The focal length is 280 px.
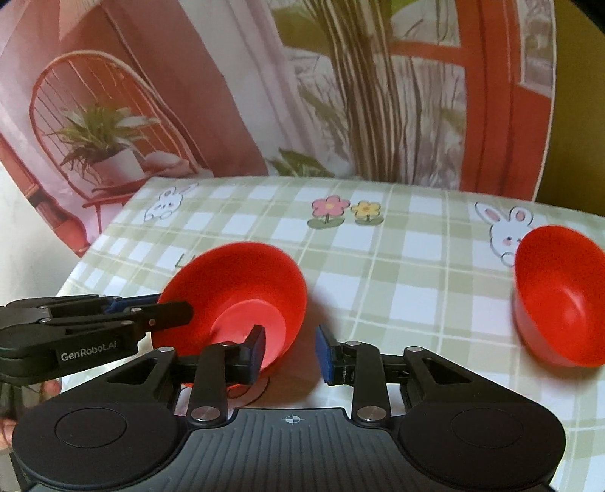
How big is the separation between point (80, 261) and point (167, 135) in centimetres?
25.7

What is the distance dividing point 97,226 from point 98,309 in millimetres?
660

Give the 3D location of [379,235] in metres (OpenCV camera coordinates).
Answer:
(0.085, -0.029, 0.259)

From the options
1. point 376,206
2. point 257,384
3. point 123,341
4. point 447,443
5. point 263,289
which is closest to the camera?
point 447,443

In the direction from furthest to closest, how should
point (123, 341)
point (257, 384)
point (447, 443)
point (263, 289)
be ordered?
1. point (263, 289)
2. point (257, 384)
3. point (123, 341)
4. point (447, 443)

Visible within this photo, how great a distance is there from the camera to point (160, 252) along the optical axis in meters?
0.327

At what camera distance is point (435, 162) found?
29.8 centimetres

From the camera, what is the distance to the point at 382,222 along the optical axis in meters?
0.269

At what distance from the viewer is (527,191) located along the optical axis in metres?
0.249

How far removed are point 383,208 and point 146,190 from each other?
0.417 metres

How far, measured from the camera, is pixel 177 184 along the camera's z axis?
1.470ft

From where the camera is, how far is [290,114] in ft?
1.062

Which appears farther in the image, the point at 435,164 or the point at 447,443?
the point at 435,164

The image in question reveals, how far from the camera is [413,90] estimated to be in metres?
0.236

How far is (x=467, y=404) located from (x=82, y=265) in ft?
1.628

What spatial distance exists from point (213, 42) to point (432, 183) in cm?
32.4

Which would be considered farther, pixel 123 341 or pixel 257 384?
pixel 257 384

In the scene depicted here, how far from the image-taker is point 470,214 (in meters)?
0.246

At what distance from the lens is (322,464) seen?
1.68 inches

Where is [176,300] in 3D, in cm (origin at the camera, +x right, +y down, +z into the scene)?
(-9.0, 2.8, 21.2)

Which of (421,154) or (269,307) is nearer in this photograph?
(269,307)

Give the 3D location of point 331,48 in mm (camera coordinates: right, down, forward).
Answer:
(43, -226, 231)

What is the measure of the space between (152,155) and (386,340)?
0.490m
